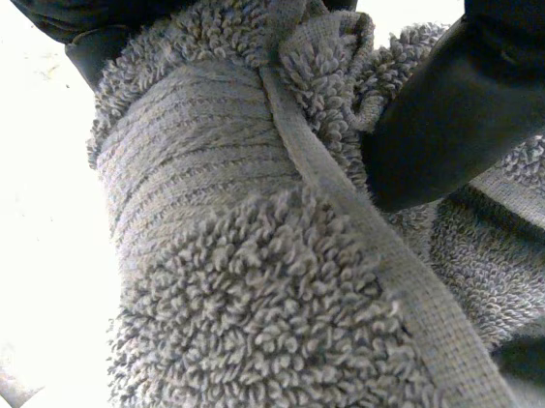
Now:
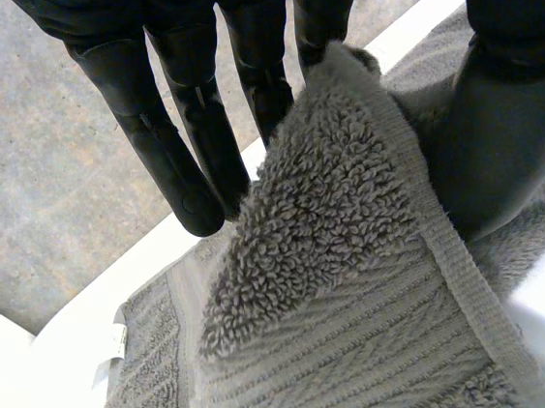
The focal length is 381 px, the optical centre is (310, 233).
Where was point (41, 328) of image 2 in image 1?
[22, 403]
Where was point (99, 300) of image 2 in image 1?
[88, 388]
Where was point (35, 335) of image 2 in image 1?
out of view
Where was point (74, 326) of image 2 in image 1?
out of view
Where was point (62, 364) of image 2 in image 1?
out of view
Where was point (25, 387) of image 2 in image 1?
out of view
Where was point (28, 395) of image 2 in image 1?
out of view
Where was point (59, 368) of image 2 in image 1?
out of view
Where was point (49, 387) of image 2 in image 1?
out of view
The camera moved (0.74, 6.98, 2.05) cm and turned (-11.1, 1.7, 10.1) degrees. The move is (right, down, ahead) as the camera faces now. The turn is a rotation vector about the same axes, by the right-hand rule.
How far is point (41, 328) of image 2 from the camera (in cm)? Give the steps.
In image 1: (22, 403)
Lens distortion: small
Without the rotation = (22, 403) rotated by (11.1, -1.7, -10.1) degrees = (53, 368)
Disparity in y = 368 - 328 = 40 px
Pixels from centre = 368 - 233 = 135 px
Depth = (focal length · move down - pixels from centre · move ahead) / disparity = (381 · 6.98 - 135 · 2.05) / 40 = (2659.38 - 276.75) / 40 = 2382.63 / 40 = 59.6 cm
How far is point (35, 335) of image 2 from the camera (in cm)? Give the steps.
In image 1: out of view, so can't triangulate
Estimated depth ≈ 60.4 cm
